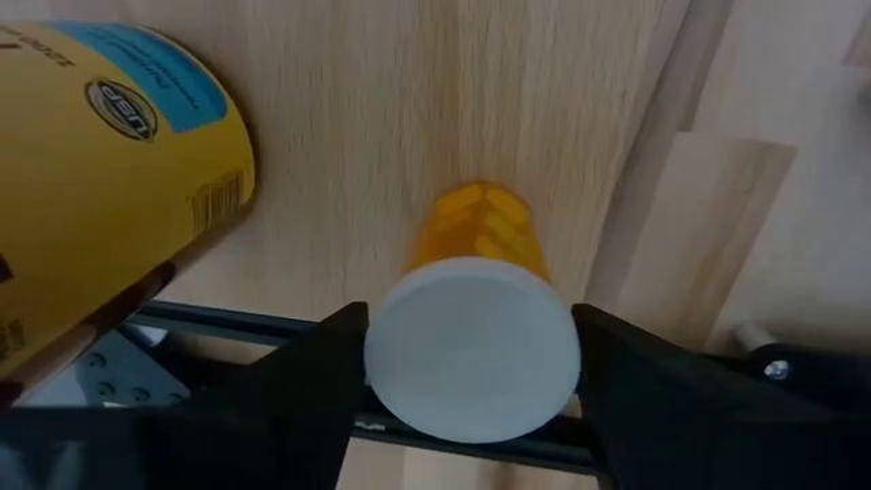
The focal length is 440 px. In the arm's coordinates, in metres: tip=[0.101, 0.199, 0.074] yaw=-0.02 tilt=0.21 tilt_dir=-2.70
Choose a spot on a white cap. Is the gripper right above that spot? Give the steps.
White cap: pixel (472, 347)
Where the gripper would land: (479, 325)
Gap right in the image ≈ 0.001 m
Gap up in the image ≈ 0.008 m, ignoring height (the point only appears below the landing spot because of the viewpoint)
Image right, in the arm's axes = (cos(yaw), sin(yaw)) = (cos(-0.02), sin(-0.02)) = (1.000, -0.020)
Image up, in the arm's axes = (-sin(yaw), cos(yaw)) = (0.020, 1.000)
Move = gap right * image right + gap up * image up = 0.001 * (1.000, -0.020) + 0.008 * (0.020, 1.000) = (0.001, 0.008) m
New position = tip + move = (0.101, 0.199) + (0.001, 0.008) = (0.102, 0.207) m
Length of the move = sqrt(0.001^2 + 0.008^2) = 0.008 m
Lined up (within 0.02 m)? 0.008 < 0.02, so yes
